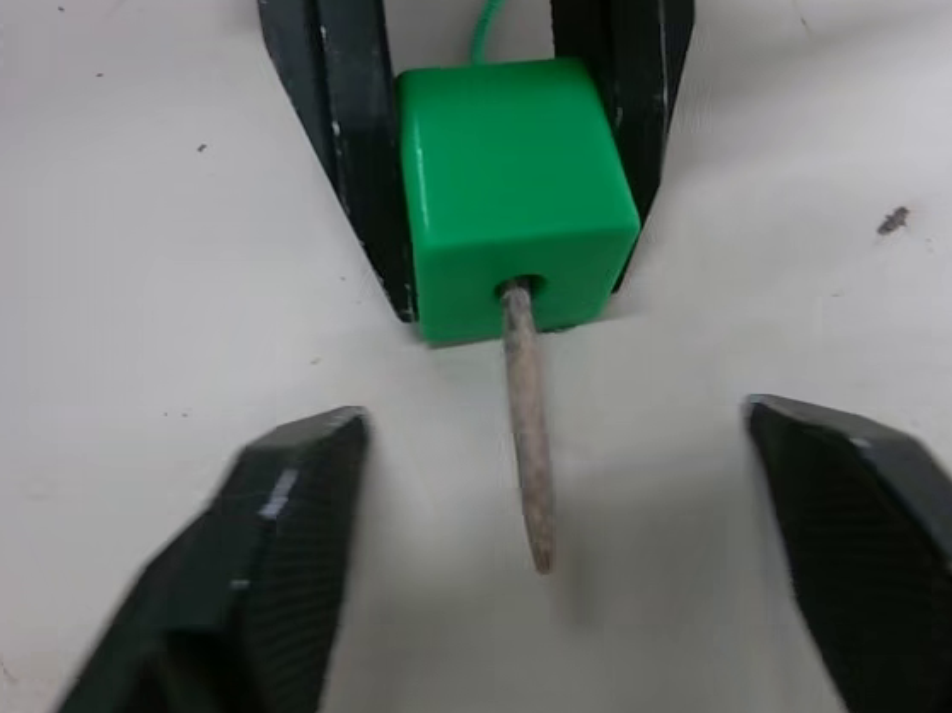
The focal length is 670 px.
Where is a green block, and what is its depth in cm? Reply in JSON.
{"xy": [516, 186], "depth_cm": 8.5}
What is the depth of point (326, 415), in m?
0.100
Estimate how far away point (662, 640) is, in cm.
9.3
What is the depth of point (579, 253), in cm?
8.8
